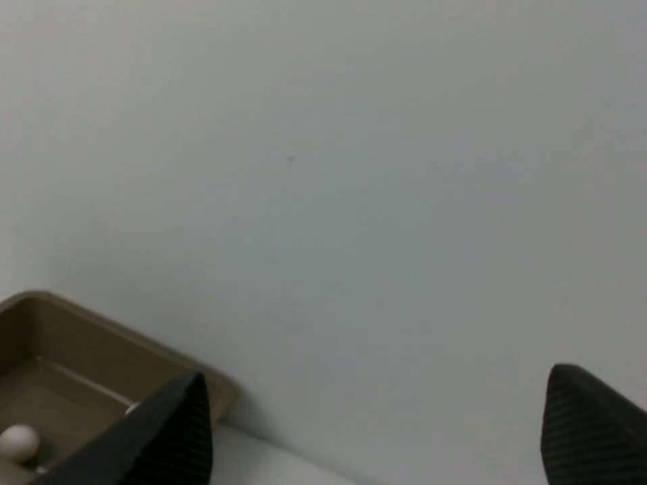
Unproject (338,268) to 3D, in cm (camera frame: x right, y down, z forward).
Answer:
(1.6, 2.7, 62.2)

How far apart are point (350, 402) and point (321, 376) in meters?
0.047

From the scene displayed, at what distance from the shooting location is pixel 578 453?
3.96 inches

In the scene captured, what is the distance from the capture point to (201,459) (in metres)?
0.110

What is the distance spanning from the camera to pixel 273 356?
2.349 feet

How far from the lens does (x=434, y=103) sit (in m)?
0.505

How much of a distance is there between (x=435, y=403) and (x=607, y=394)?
0.593 metres

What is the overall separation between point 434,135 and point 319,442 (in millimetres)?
434

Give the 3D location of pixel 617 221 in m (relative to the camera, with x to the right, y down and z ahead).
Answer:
(0.246, -0.017, 0.500)

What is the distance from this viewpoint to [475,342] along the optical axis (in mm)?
609

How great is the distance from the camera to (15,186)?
28.37 inches

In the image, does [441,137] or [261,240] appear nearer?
[441,137]

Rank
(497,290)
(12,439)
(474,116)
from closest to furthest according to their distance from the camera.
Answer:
(474,116) < (497,290) < (12,439)

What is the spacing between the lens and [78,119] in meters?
0.642

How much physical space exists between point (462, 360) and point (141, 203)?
0.379m

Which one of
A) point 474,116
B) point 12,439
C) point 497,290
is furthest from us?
point 12,439

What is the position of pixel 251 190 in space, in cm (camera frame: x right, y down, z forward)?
(-7.1, -5.1, 61.2)

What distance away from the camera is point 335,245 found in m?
0.610

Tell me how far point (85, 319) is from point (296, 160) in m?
0.364

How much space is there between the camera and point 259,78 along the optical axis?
55.0cm

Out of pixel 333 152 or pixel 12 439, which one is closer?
pixel 333 152

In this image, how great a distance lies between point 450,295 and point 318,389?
0.716 feet
